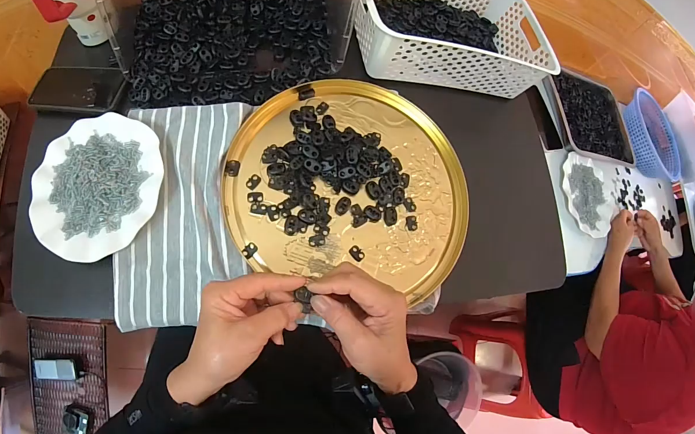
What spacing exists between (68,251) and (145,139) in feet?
0.536

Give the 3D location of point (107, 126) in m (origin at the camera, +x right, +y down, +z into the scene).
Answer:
(-0.295, -0.123, 0.364)

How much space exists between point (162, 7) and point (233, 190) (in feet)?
0.939

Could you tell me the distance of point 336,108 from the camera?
0.448 meters

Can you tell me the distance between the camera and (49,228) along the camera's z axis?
314 millimetres

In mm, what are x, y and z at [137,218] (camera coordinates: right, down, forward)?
(-230, -2, 345)

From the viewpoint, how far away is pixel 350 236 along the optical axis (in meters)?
0.410

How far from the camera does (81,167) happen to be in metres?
0.336

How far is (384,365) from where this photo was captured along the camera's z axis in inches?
11.52

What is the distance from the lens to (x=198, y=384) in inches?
10.02

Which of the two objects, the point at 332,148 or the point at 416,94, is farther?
the point at 416,94

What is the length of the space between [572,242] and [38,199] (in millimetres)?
905

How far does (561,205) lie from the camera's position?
0.645m

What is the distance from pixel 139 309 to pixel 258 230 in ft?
0.539

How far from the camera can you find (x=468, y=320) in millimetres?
1134

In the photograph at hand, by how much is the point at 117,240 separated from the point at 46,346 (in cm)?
63.0

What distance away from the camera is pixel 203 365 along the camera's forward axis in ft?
0.837

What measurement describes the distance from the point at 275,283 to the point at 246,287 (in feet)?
0.087

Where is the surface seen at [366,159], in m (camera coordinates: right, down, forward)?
(0.023, -0.068, 0.423)

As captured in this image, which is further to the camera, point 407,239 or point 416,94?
point 416,94
